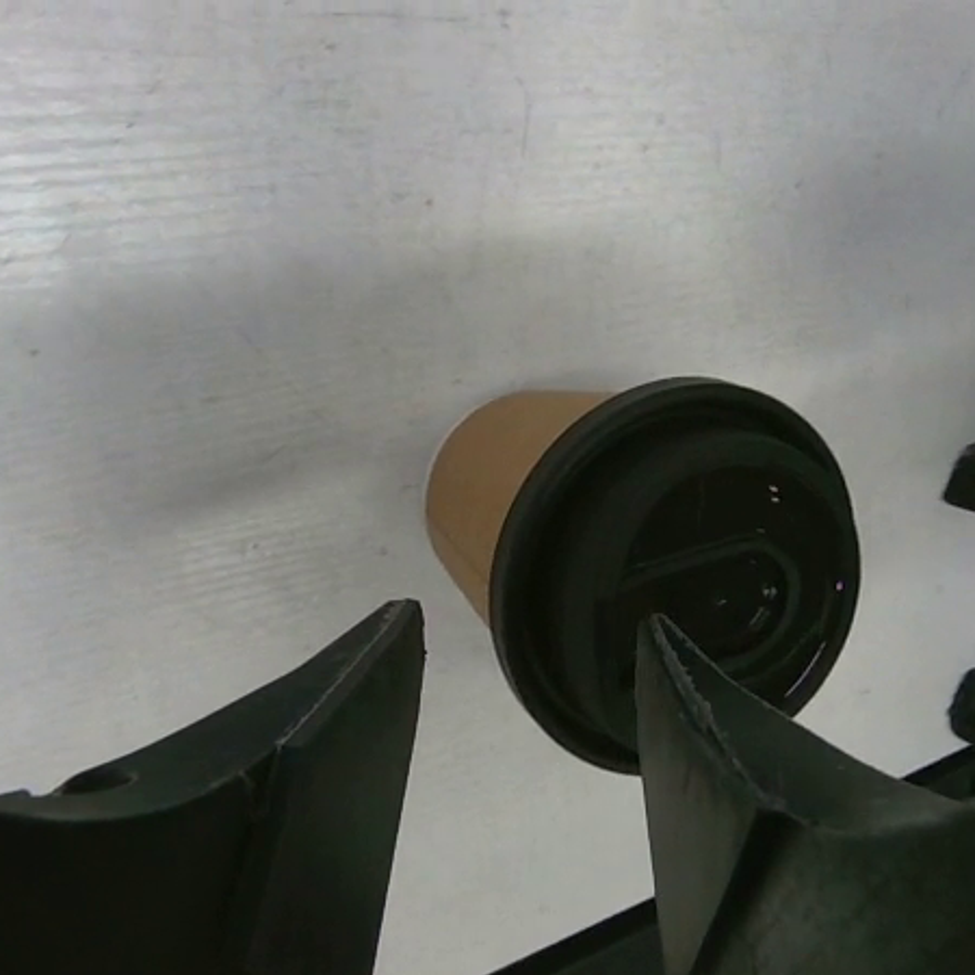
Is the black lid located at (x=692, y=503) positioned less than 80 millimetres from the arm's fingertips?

Yes.

